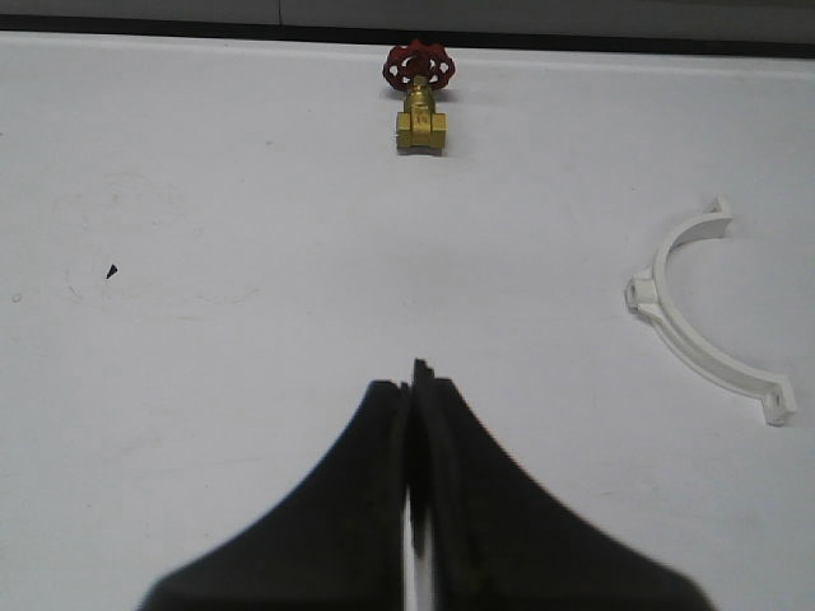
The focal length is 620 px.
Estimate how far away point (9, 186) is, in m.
0.405
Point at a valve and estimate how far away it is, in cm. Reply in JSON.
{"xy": [417, 69], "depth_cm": 46.0}
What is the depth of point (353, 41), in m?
0.521
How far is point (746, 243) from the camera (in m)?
0.417
